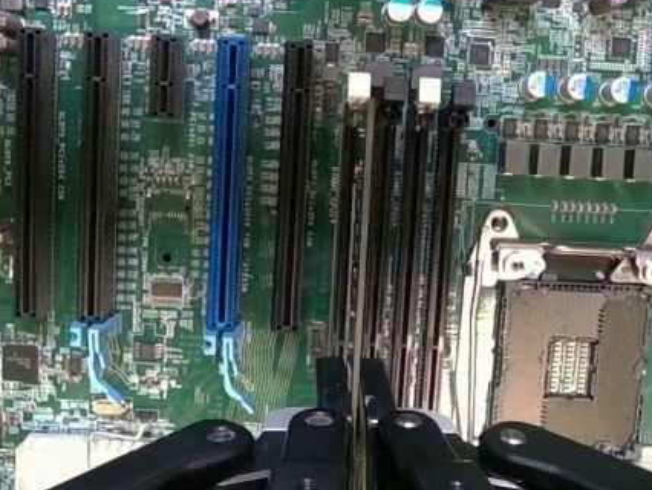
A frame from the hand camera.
Query: Please report the distance between the lens and the socket at pixel (574, 359). Measure in centimeters. Roughly is fine.
Result: about 21 cm
Query: Looking at this photo, what's the depth of point (224, 158) in centimeters? Roughly is fine.
Result: about 18 cm
Query: Depth reading at point (635, 169) in centimeters? Roughly is fine.
Result: about 19 cm
Query: distance camera point (6, 6)
Measure in centimeters. Roughly is fine.
Result: about 18 cm
Query: how far the socket at pixel (574, 359) from point (224, 158)
Measure in centimeters. Roughly is fine.
Result: about 13 cm
Query: Is point (225, 209) at less than 40 cm from the camera?
Result: yes
Query: Looking at this photo, is point (257, 475) or point (533, 19) farther from where the picture was taken?
Result: point (533, 19)
